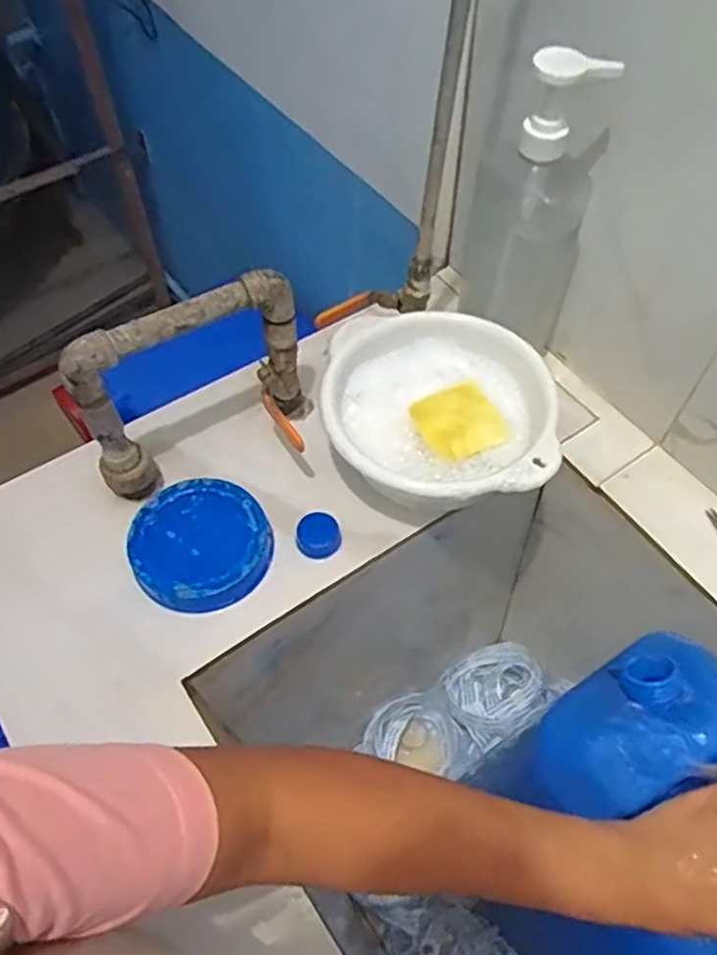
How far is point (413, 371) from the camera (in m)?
0.578
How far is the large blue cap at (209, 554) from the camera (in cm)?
58.6
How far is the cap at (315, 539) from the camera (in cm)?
59.6
